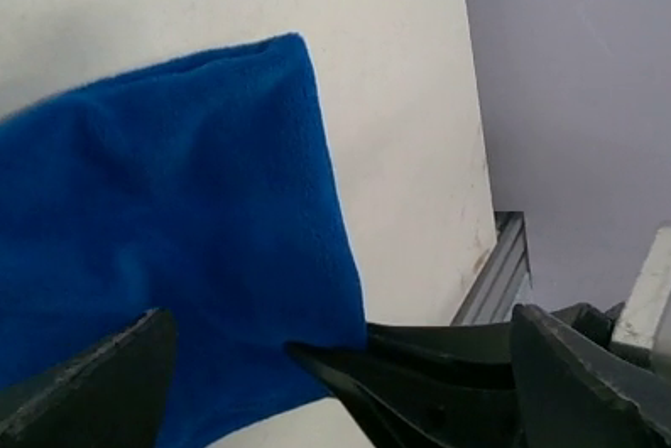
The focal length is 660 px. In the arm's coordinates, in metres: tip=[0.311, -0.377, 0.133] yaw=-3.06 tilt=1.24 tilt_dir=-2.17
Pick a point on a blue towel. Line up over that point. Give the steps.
Blue towel: at (171, 185)
Spot straight below the gripper: (39, 280)
Error right in the picture ≈ 0.035 m
Error up in the picture ≈ 0.029 m
Picture right, in the arm's axes = (cos(yaw), sin(yaw)) = (cos(-3.06), sin(-3.06)) = (-0.997, -0.082)
Picture up, in the arm's axes = (-sin(yaw), cos(yaw)) = (0.082, -0.997)
Move = error right × picture right + error up × picture up = 0.035 × (-0.997, -0.082) + 0.029 × (0.082, -0.997) = (-0.033, -0.032) m
New position = tip + move = (0.311, -0.377) + (-0.033, -0.032) = (0.278, -0.409) m
Distance to move = √((-0.033)² + (-0.032)²) = 0.046 m
Lined up before the move (within 0.02 m)? 0.046 ≥ 0.02, so no
